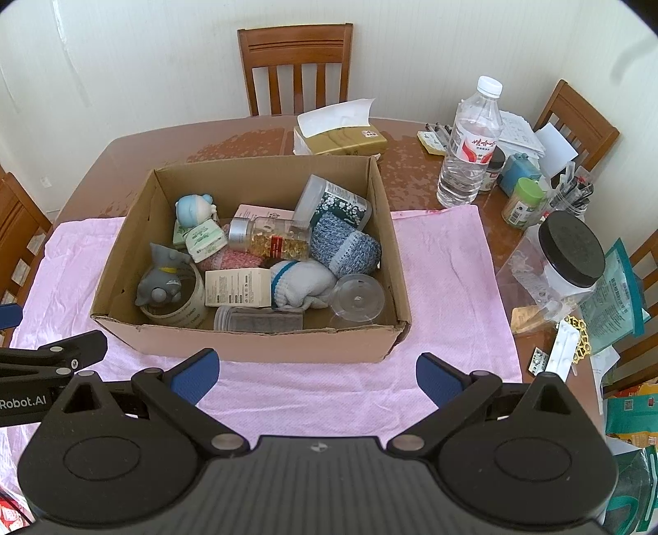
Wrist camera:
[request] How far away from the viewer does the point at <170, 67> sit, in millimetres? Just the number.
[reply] 881
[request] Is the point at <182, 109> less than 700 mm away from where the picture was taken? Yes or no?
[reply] No
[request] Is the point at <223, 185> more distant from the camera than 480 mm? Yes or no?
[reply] No
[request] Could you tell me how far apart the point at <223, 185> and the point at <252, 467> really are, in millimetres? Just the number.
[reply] 390
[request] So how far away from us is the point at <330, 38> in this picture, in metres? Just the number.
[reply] 0.781
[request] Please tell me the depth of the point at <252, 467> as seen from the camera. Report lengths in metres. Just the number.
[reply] 0.047
